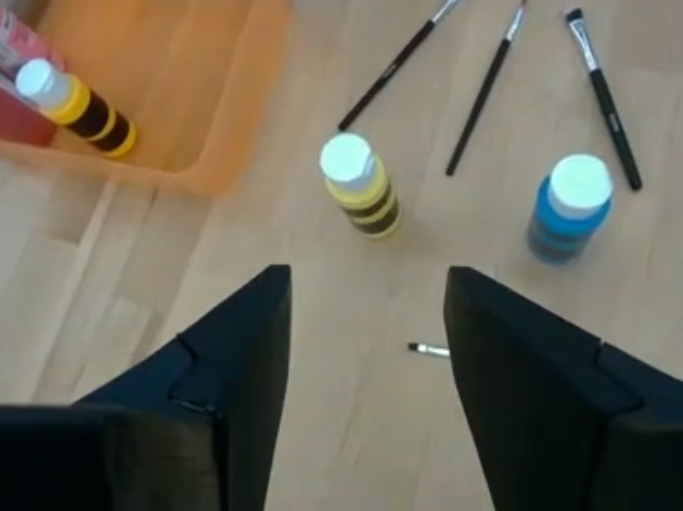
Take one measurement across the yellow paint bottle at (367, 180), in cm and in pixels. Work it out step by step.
Actual size ≈ 3.1 cm
Edge pixels: (338, 202), (384, 169)
Apparent size = sqrt((384 - 338)^2 + (202 - 169)^2) = 57 px
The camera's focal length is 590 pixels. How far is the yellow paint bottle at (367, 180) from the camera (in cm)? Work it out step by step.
Distance from the camera = focal length * actual size / apparent size = 590 * 3.1 / 57 = 32.1 cm
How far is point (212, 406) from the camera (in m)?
0.06
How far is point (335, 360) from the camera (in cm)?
36.8
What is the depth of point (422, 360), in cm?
35.5
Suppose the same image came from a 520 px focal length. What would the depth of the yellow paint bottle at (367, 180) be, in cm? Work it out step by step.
Distance from the camera = focal length * actual size / apparent size = 520 * 3.1 / 57 = 28.3 cm
